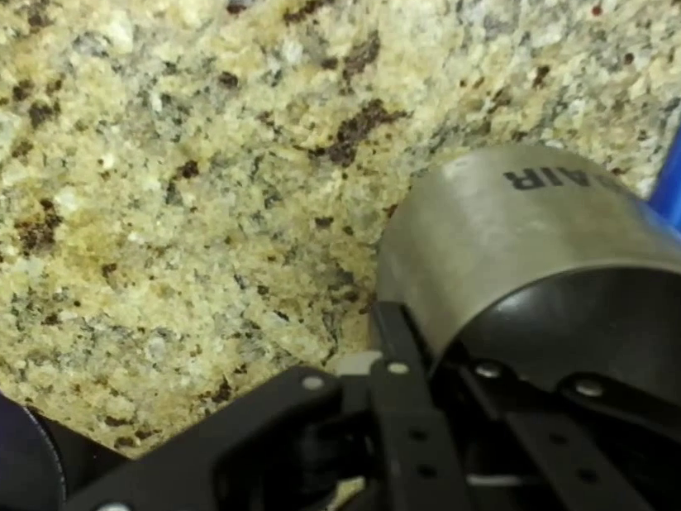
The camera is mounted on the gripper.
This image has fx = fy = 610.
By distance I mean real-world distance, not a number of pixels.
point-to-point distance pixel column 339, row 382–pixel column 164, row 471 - 4 centimetres
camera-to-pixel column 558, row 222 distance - 14 centimetres
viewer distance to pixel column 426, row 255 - 16 centimetres
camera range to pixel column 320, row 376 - 12 centimetres
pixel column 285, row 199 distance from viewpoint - 24 centimetres
